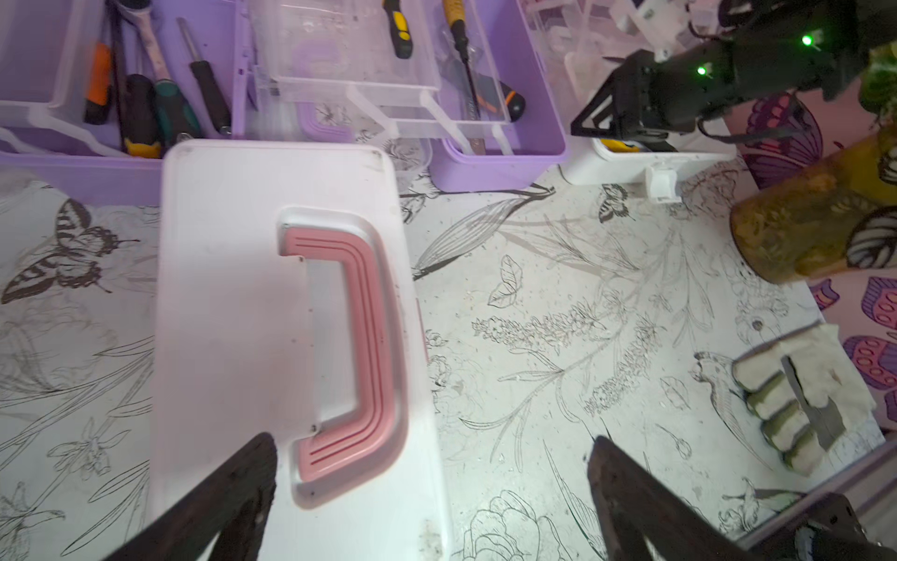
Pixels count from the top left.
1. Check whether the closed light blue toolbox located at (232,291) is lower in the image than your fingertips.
no
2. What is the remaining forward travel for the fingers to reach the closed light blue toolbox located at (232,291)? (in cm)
approximately 8.6 cm
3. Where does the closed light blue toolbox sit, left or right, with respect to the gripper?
left
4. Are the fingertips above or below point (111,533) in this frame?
above
